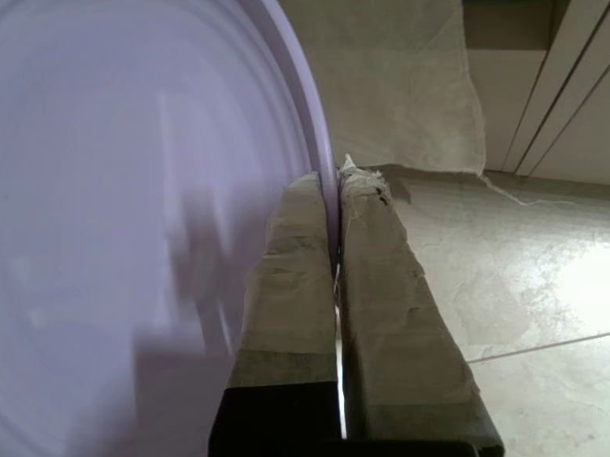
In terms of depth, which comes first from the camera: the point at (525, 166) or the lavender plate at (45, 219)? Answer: Closer: the lavender plate at (45, 219)
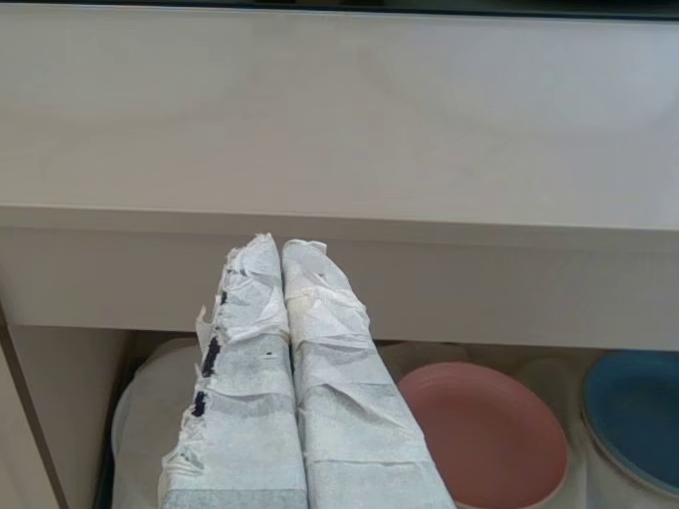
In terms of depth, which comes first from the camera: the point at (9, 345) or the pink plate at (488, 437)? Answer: Closer: the point at (9, 345)
